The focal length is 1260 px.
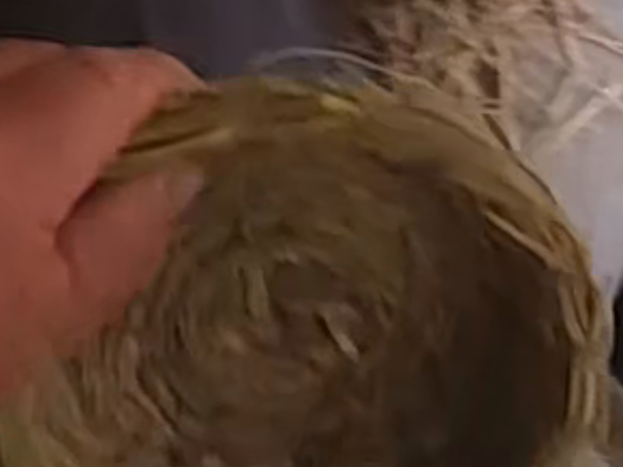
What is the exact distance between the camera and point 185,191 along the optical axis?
315mm

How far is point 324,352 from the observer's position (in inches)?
15.48

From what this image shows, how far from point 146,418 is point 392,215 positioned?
0.099m

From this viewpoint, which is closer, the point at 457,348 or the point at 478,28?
the point at 457,348

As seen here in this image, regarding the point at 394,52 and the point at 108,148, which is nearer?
the point at 108,148

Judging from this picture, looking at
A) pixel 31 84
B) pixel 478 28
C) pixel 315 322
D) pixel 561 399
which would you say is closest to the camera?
pixel 31 84

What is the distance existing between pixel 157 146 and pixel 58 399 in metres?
0.098

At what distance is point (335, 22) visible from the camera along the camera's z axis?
39.31 inches

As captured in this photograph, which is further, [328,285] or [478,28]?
[478,28]

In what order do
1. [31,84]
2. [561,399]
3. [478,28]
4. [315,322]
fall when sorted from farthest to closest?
[478,28] → [315,322] → [561,399] → [31,84]

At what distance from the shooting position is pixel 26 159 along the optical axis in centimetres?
28.6

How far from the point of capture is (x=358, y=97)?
12.45 inches

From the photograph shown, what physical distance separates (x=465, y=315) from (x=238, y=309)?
0.227 feet

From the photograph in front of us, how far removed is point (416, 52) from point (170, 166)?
678mm

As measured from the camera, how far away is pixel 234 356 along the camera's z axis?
39.3 cm

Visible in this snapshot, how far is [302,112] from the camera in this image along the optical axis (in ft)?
1.014

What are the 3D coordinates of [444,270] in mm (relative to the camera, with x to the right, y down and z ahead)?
(40, 11, 377)

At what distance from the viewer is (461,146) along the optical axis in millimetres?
321

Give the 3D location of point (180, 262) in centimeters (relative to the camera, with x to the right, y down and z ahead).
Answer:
(-3.8, 0.9, 37.7)

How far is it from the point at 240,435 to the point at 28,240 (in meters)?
0.129

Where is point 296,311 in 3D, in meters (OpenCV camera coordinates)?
(-0.004, 0.024, 0.389)

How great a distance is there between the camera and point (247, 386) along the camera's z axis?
1.299 feet

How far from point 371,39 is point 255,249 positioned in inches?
24.54
